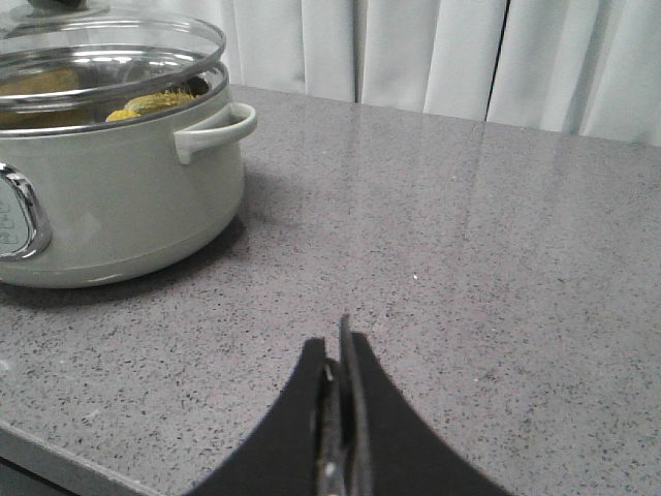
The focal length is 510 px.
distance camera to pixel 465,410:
12 in
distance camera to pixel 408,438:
3 in
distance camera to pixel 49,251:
14 in
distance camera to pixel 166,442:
11 in
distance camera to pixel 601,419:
12 in
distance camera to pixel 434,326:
15 in
